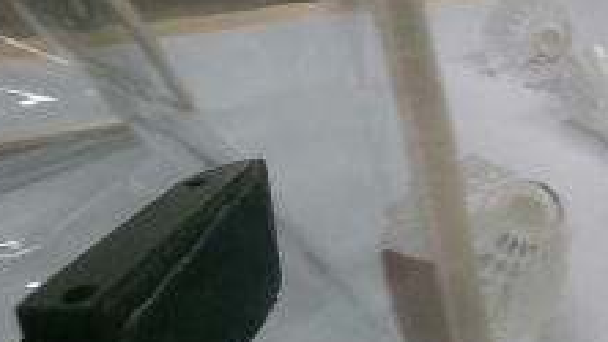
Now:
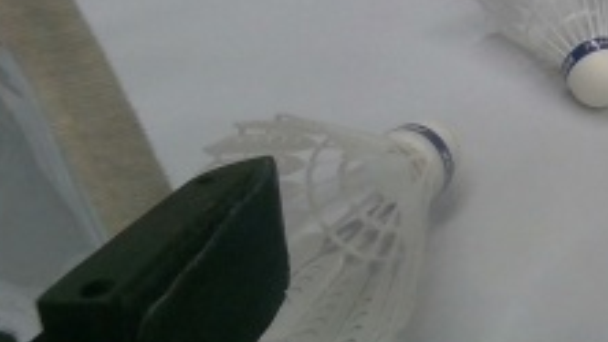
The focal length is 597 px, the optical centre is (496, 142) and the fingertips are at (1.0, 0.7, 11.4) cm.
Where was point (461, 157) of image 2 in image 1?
[557, 213]
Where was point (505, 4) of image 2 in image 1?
[584, 96]
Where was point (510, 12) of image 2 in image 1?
[588, 102]
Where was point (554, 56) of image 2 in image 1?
out of view
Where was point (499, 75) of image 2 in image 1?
[578, 153]
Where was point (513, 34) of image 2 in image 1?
[587, 120]
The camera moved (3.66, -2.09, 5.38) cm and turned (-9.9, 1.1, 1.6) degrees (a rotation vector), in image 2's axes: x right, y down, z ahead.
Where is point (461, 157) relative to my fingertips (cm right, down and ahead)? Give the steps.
Same point in image 1: (557, 213)
Lens distortion: small
With the camera's turn undone = (557, 213) rotated by (9.9, -1.1, -1.6) degrees = (546, 108)
Shift in x = 546 - 461 = 85 px
Pixels from centre = 546 - 496 = 50 px
Depth = (focal length × move right - pixels from centre × move ahead) / shift = (597 × 3.66 - 50 × 5.38) / 85 = (2185.02 - 269) / 85 = 1916.02 / 85 = 22.5 cm
Right of the camera = (x - centre x) × depth / focal length = (461 - 496) × 22.5 / 597 = -1.3 cm
Down from the camera = (y - centre y) × depth / focal length = (157 - 142) × 22.5 / 597 = 0.6 cm
Offset = (right, down, depth) - fingertips = (-1.3, 0.6, 22.5) - (1.0, 0.7, 11.4) = (-2.3, -0.1, 11.1) cm
Between the fingers? no
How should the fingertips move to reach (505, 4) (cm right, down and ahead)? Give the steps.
Same point in image 1: (584, 96)
Lens distortion: small
With the camera's turn undone = (584, 96) rotated by (9.9, -1.1, -1.6) degrees = (572, -12)
Shift in x = 572 - 505 = 67 px
Pixels from centre = 572 - 496 = 76 px
Depth = (focal length × move right - pixels from centre × move ahead) / shift = (597 × 3.66 - 76 × 5.38) / 67 = (2185.02 - 408.88) / 67 = 1776.14 / 67 = 26.5 cm
Right of the camera = (x - centre x) × depth / focal length = (505 - 496) × 26.5 / 597 = 0.4 cm
Down from the camera = (y - centre y) × depth / focal length = (4 - 142) × 26.5 / 597 = -6.1 cm
Offset = (right, down, depth) - fingertips = (0.4, -6.1, 26.5) - (1.0, 0.7, 11.4) = (-0.6, -6.8, 15.1) cm
Between the fingers? no
